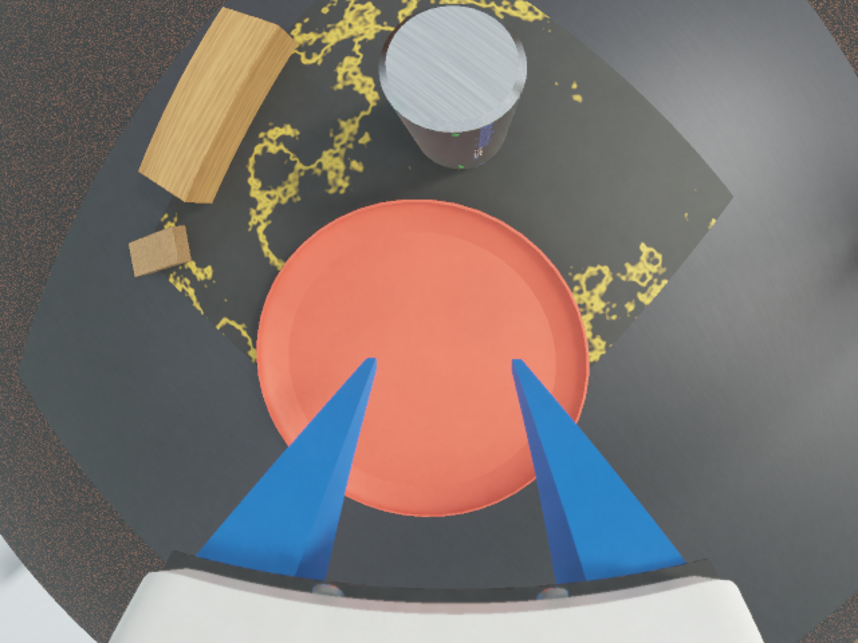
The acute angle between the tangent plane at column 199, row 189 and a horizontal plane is 90°.
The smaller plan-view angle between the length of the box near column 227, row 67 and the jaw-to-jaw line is 59°.
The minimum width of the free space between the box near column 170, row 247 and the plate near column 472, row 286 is 8.8cm.
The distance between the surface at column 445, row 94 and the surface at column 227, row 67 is 19.6cm.
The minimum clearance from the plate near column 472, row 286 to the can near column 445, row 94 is 2.5cm.
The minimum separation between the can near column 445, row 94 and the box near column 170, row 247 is 20.8cm.
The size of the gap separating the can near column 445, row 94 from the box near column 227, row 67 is 11.6cm.
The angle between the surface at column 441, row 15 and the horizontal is 1°.
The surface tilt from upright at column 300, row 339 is 90°.
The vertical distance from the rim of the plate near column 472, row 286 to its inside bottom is 1.4cm.
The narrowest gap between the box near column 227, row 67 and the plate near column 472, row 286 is 9.2cm.
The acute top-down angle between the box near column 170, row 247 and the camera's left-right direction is 10°.
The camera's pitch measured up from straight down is 14°.
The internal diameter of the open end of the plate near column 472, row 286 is 25.0cm.
